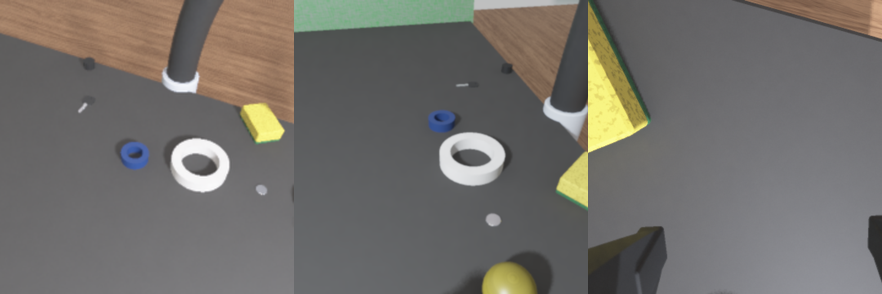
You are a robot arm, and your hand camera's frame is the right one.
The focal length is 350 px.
How much deeper does the spot at pixel (858, 28) sit in the image than the spot at pixel (815, 32) in inches? Roughly is fine. Answer: 31
How much deeper does the spot at pixel (825, 1) sit in the image than the spot at pixel (784, 129) in inches? Roughly is fine. Answer: 30
Roughly how far is the spot at pixel (858, 28) from the spot at pixel (708, 142) in the actual scene in inches? Roughly is fine. Answer: 36
I'd like the distance from the camera to the spot at pixel (708, 142). I need it in inches. Roughly is fine. Answer: 8
What depth would a depth sensor at the camera report for the spot at pixel (684, 64) in inches? Roughly is fine. Answer: 7
Tell me how far into the scene the spot at pixel (594, 7) sits, measured from the camera. I need it in inches. Roughly is fine. Answer: 7
If you measured straight from the spot at pixel (684, 64) to the spot at pixel (594, 7) with a ruler, what would you get in inches? Roughly is fine. Answer: 2
